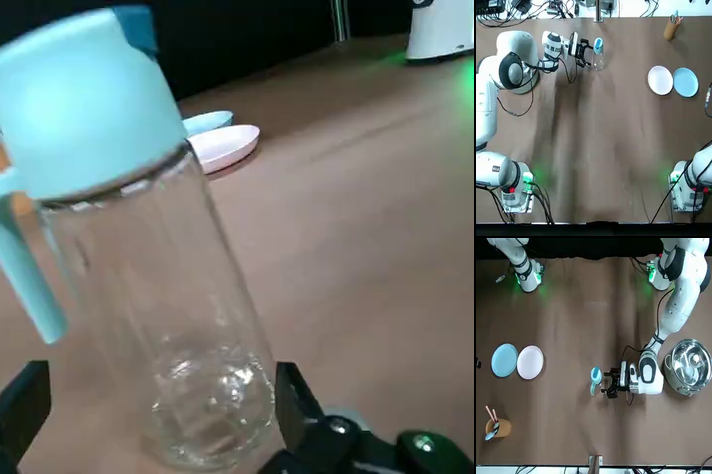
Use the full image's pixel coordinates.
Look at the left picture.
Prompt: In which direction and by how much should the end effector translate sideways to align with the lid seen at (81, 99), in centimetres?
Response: left: 2.4

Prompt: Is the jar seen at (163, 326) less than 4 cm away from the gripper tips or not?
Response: Yes

